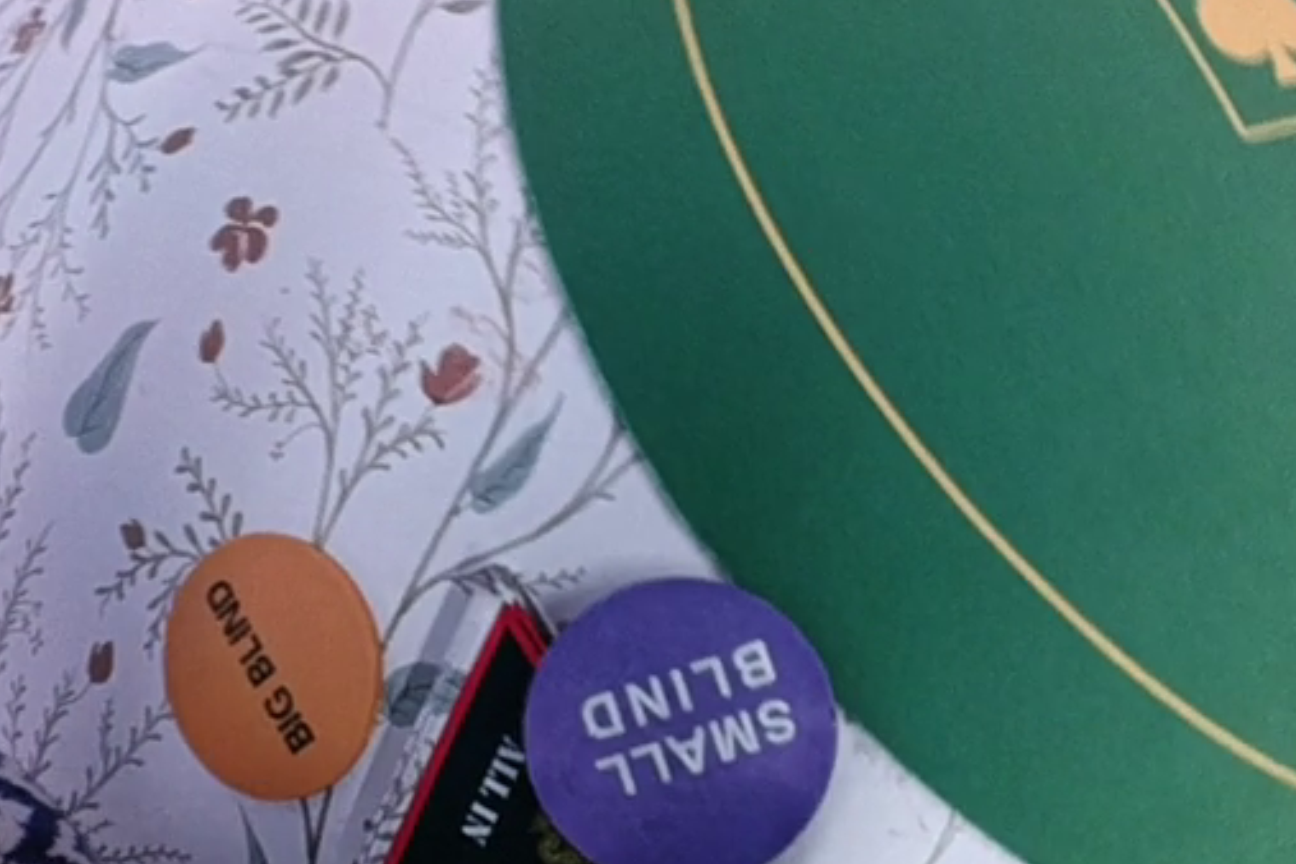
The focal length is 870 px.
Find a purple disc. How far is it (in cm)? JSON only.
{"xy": [681, 717], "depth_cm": 12.4}
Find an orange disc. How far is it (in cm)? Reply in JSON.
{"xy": [272, 630], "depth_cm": 14.0}
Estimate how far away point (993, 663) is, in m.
0.132
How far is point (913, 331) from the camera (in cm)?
13.8
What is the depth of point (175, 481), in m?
0.147
